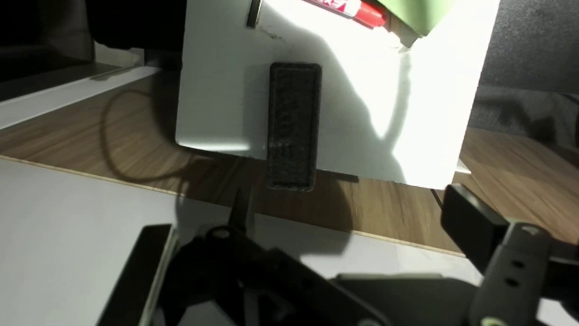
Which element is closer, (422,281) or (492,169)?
(422,281)

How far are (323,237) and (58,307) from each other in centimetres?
35.1

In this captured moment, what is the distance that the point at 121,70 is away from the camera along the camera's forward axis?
131.0 centimetres

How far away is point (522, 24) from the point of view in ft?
1.22

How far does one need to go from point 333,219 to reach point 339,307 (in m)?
0.54

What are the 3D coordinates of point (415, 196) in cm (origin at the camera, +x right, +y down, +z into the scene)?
(26.3, 7.1, 72.6)

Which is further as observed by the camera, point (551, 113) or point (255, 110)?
point (551, 113)

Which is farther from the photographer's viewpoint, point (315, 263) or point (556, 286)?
point (315, 263)

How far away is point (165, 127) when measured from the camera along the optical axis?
862 millimetres

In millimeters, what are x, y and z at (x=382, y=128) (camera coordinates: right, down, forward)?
(98, -37, 365)

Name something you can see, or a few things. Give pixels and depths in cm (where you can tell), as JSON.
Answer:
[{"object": "thin dark bar", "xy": [255, 11], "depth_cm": 35.8}, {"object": "red marker", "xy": [330, 1]}]

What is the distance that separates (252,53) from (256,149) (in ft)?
0.33

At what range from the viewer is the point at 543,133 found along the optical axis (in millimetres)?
1308

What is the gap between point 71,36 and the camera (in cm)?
139.8

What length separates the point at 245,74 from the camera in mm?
369

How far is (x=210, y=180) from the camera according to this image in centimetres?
65.7

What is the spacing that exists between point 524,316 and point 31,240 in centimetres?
54.0

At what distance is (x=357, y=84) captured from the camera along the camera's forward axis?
1.174 ft
